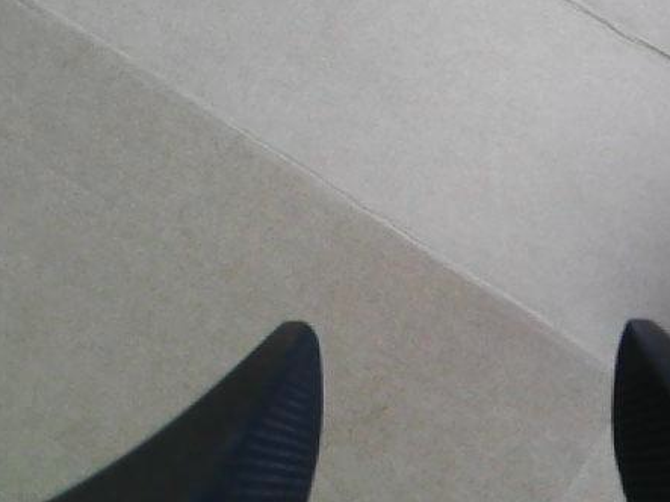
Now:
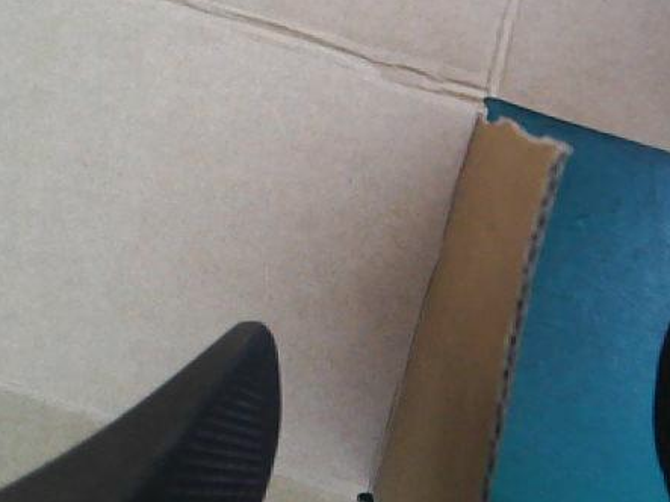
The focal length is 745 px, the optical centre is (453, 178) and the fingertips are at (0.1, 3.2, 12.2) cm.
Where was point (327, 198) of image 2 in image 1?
[669, 174]
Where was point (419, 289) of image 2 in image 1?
out of view
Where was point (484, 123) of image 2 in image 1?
out of view
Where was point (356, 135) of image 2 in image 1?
out of view
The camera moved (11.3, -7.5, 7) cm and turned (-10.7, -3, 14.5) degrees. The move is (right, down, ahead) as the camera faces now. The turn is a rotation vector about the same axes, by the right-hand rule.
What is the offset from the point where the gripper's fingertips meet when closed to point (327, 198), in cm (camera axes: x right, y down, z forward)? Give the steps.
Same point in image 1: (669, 174)
Lens distortion: small
Without the rotation = (669, 174) rotated by (10.7, 3, -14.5) degrees = (692, -29)
Disparity in x = 692 - 327 = 365 px
Pixels from centre = 692 - 453 = 239 px
Depth = (focal length * move right - pixels from centre * move ahead) / disparity = (745 * 11.3 - 239 * 7) / 365 = (8418.5 - 1673) / 365 = 6745.5 / 365 = 18.5 cm
Right of the camera = (x - centre x) * depth / focal length = (327 - 453) * 18.5 / 745 = -3.1 cm
Down from the camera = (y - centre y) * depth / focal length = (198 - 178) * 18.5 / 745 = 0.5 cm
From the fingertips = (right, down, depth) - fingertips = (-3.1, 0.5, 18.5) - (0.1, 3.2, 12.2) = (-3.2, -2.7, 6.3) cm
Would closing now pinch that exact spot? no
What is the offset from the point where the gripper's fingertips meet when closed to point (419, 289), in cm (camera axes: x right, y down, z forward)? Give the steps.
Same point in image 1: out of view, so can't triangulate
Depth ~ 19.2 cm
Right of the camera = (x - centre x) * depth / focal length = (419 - 453) * 19.2 / 745 = -0.9 cm
Down from the camera = (y - centre y) * depth / focal length = (289 - 178) * 19.2 / 745 = 2.9 cm
From the fingertips = (right, down, depth) - fingertips = (-0.9, 2.9, 19.2) - (0.1, 3.2, 12.2) = (-1.0, -0.3, 7.0) cm
Would closing now pinch that exact spot? no
